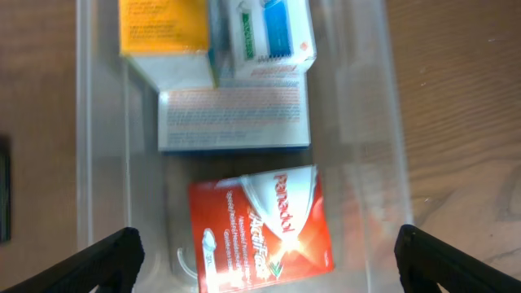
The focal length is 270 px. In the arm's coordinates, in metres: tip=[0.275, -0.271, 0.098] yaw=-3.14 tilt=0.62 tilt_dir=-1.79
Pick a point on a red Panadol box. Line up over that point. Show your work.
Red Panadol box: at (259, 225)
Spot straight below the gripper: (243, 218)
Offset right in the image ≈ 0.010 m
Offset up in the image ≈ -0.004 m
Image right, in the arm's axes = (cos(yaw), sin(yaw)) = (cos(-3.14), sin(-3.14)) = (-1.000, -0.002)
Image up, in the arm's axes = (-sin(yaw), cos(yaw)) = (0.002, -1.000)
Move = offset right × image right + offset up × image up = 0.010 × (-1.000, -0.002) + (-0.004) × (0.002, -1.000) = (-0.010, 0.004) m
New position = tip + move = (0.275, -0.271) + (-0.010, 0.004) = (0.265, -0.267) m
Length of the move = √((-0.010)² + 0.004²) = 0.011 m
Already lined up (within 0.02 m)? 0.011 < 0.02, so yes
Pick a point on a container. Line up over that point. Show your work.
Container: at (133, 180)
Spot straight below the gripper: (243, 218)
Offset right in the image ≈ -0.077 m
Offset up in the image ≈ 0.023 m
Image right, in the arm's axes = (cos(yaw), sin(yaw)) = (cos(-3.14), sin(-3.14)) = (-1.000, -0.002)
Image up, in the arm's axes = (-sin(yaw), cos(yaw)) = (0.002, -1.000)
Move = offset right × image right + offset up × image up = -0.077 × (-1.000, -0.002) + 0.023 × (0.002, -1.000) = (0.077, -0.023) m
New position = tip + move = (0.275, -0.271) + (0.077, -0.023) = (0.352, -0.294) m
Length of the move = √(0.077² + (-0.023)²) = 0.080 m
Already lined up (within 0.02 m)? 0.080 ≥ 0.02, so no
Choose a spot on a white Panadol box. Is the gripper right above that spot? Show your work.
White Panadol box: at (273, 50)
Spot straight below the gripper: (243, 218)
Offset right in the image ≈ 0.015 m
Offset up in the image ≈ 0.100 m
Image right, in the arm's axes = (cos(yaw), sin(yaw)) = (cos(-3.14), sin(-3.14)) = (-1.000, -0.002)
Image up, in the arm's axes = (-sin(yaw), cos(yaw)) = (0.002, -1.000)
Move = offset right × image right + offset up × image up = 0.015 × (-1.000, -0.002) + 0.100 × (0.002, -1.000) = (-0.015, -0.100) m
New position = tip + move = (0.275, -0.271) + (-0.015, -0.100) = (0.260, -0.371) m
Length of the move = √((-0.015)² + (-0.100)²) = 0.101 m
Lined up (within 0.02 m)? 0.101 ≥ 0.02, so no
